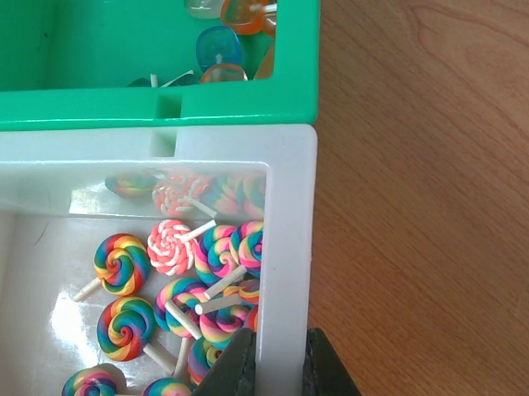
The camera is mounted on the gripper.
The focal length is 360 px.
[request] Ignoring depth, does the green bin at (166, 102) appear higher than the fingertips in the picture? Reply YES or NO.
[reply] YES
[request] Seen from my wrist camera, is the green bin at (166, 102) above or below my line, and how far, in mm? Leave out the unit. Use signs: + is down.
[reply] -60
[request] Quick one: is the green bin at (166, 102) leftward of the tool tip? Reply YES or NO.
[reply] YES
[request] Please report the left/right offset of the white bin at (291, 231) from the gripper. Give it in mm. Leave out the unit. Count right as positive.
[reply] 2
